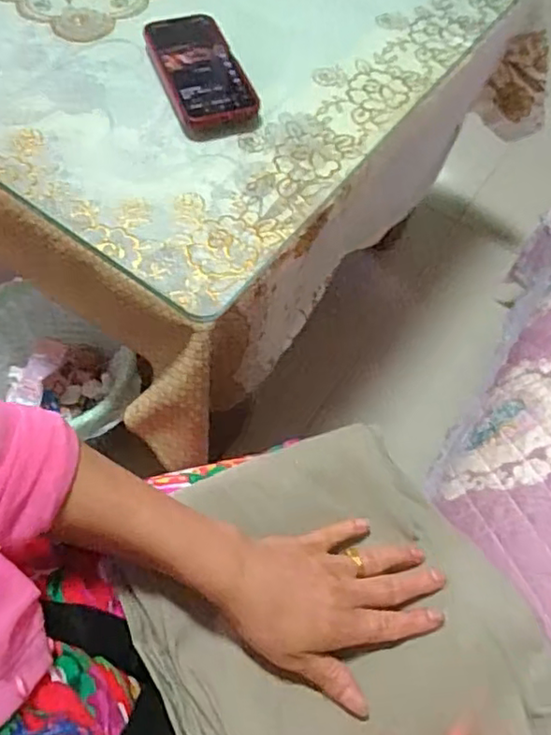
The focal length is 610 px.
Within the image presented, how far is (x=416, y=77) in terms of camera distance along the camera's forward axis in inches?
26.14

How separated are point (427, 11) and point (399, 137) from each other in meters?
0.209

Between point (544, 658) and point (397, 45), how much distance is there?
613mm

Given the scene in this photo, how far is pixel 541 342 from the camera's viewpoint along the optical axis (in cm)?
74.6

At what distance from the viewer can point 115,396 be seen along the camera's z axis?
742 millimetres

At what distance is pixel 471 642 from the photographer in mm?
451

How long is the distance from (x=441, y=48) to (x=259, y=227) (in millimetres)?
342

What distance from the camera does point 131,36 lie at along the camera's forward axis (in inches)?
25.19

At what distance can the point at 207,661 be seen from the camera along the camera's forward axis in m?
0.407

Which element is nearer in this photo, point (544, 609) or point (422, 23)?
point (544, 609)

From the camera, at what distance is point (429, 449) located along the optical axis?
110.0cm

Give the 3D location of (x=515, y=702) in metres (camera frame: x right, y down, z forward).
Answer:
(0.154, 0.219, 0.439)

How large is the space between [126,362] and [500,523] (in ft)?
1.455

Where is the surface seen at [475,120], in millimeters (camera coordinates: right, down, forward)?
(319, -414, 1031)

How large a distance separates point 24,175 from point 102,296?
13.7 centimetres

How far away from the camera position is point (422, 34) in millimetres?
706

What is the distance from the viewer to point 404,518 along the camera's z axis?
19.42 inches

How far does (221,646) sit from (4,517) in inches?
6.70

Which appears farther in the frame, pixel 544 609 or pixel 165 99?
pixel 165 99

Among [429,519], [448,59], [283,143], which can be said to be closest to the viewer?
[429,519]

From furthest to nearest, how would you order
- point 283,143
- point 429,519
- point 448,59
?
point 448,59, point 283,143, point 429,519

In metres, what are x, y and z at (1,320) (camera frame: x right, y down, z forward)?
(-0.376, -0.068, 0.787)
